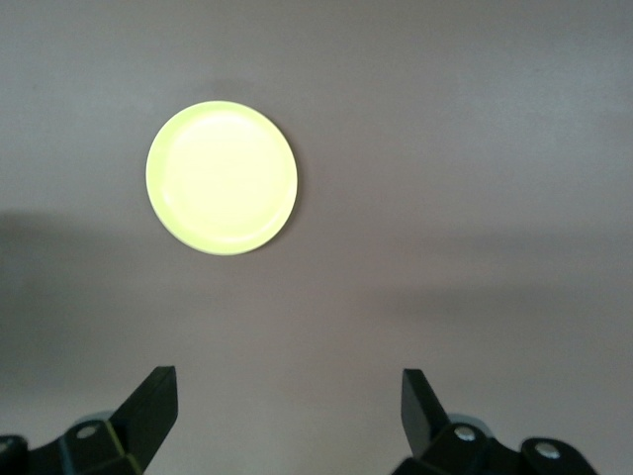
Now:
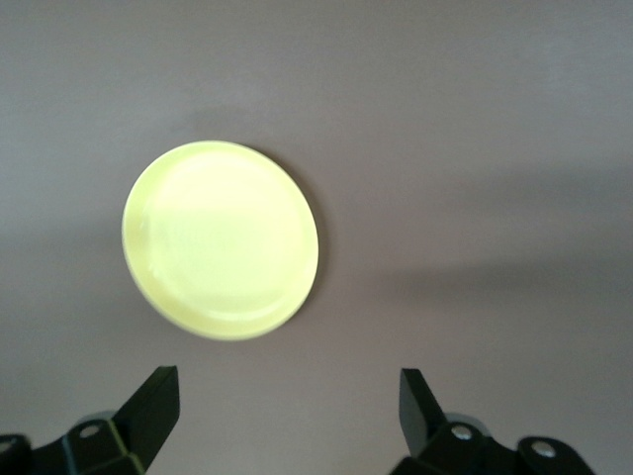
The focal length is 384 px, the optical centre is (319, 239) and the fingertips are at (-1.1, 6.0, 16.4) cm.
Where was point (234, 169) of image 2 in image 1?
[244, 127]
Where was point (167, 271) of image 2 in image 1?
[176, 200]
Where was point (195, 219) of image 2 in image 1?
[205, 161]
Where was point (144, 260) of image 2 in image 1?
[159, 190]
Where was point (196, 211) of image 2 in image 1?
[207, 155]
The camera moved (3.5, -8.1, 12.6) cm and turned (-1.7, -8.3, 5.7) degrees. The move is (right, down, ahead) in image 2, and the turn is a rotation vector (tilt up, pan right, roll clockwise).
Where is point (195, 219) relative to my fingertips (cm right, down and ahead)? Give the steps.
In image 1: (205, 161)
Lens distortion: small
Corrected for the turn = (205, 161) rotated by (1.7, 8.3, -5.7) degrees = (255, 161)
Shift in x = 255 - 195 = 60 px
Pixels from centre = 255 - 319 = -64 px
Depth = (focal length * move right - pixels from centre * move ahead) / shift = (384 * 3.5 - (-64) * 12.6) / 60 = (1344 - (-806.4)) / 60 = 2150.4 / 60 = 35.8 cm
Right of the camera = (x - centre x) * depth / focal length = (195 - 319) * 35.8 / 384 = -11.6 cm
Down from the camera = (y - centre y) * depth / focal length = (219 - 239) * 35.8 / 384 = -1.9 cm
Offset = (right, down, depth) - fingertips = (-11.6, -1.9, 35.8) - (-1.1, 6.0, 16.4) = (-10.5, -7.9, 19.4) cm
Between the fingers? no
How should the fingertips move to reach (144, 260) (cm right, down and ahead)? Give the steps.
In image 1: (159, 190)
Lens distortion: small
Corrected for the turn = (159, 190) rotated by (1.7, 8.3, -5.7) degrees = (216, 194)
Shift in x = 216 - 144 = 72 px
Pixels from centre = 216 - 319 = -103 px
Depth = (focal length * move right - pixels from centre * move ahead) / shift = (384 * 3.5 - (-103) * 12.6) / 72 = (1344 - (-1297.8)) / 72 = 2641.8 / 72 = 36.7 cm
Right of the camera = (x - centre x) * depth / focal length = (144 - 319) * 36.7 / 384 = -16.7 cm
Down from the camera = (y - centre y) * depth / focal length = (260 - 239) * 36.7 / 384 = 2.0 cm
Offset = (right, down, depth) - fingertips = (-16.7, 2.0, 36.7) - (-1.1, 6.0, 16.4) = (-15.6, -4.0, 20.3) cm
Between the fingers? no
